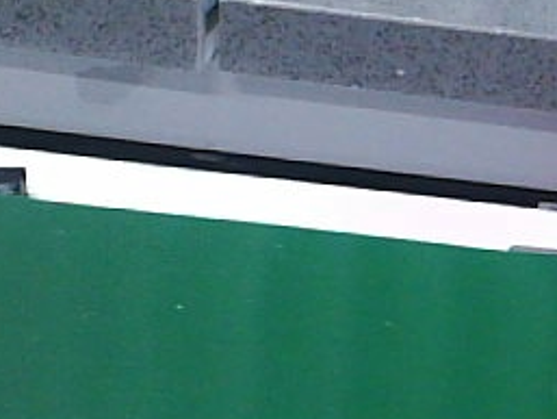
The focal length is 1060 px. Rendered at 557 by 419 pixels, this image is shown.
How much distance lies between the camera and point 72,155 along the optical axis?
0.589 meters

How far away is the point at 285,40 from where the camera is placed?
526 mm

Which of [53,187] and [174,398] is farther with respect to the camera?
[53,187]

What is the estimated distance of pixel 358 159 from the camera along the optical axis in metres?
0.564

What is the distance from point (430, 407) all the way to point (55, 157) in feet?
1.094

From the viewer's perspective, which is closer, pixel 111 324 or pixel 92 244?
pixel 111 324

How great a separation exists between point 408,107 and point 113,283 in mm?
238

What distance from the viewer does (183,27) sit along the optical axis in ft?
1.729

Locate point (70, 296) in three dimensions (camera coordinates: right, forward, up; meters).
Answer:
(-0.062, 0.337, -0.026)

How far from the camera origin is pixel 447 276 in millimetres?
351

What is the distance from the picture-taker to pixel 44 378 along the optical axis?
0.301 metres

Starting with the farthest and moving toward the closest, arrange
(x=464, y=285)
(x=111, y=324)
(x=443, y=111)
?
(x=443, y=111)
(x=464, y=285)
(x=111, y=324)

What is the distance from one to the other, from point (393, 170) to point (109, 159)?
0.499ft

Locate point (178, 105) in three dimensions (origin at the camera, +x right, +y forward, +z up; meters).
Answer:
(-0.051, 0.569, 0.054)

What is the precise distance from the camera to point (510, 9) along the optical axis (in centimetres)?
53.4

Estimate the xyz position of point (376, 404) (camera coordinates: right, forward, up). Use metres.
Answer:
(0.027, 0.293, -0.054)

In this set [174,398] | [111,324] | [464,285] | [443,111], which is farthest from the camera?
[443,111]

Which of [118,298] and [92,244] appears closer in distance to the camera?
[118,298]

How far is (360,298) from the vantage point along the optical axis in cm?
34.0

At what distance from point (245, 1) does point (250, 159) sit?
0.091 m

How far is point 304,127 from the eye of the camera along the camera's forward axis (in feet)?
1.838

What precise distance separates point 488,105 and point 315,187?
0.101 meters

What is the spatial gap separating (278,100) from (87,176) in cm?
10.3
